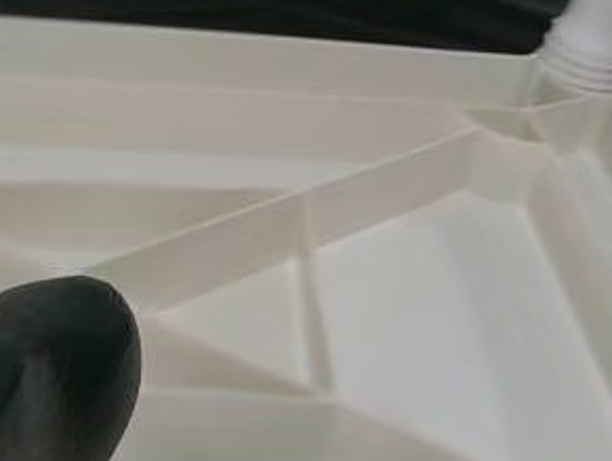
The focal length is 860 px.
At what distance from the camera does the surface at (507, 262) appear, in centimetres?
35.3 centimetres from the camera.

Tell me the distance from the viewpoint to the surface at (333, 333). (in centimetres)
Around 30.5 centimetres.

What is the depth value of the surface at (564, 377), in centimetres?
Close to 30.2 centimetres.

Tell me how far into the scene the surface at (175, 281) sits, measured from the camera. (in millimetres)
Its depth is about 301 millimetres.

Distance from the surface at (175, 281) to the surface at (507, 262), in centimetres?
About 14.0 centimetres apart.

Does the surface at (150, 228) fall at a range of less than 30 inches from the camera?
yep

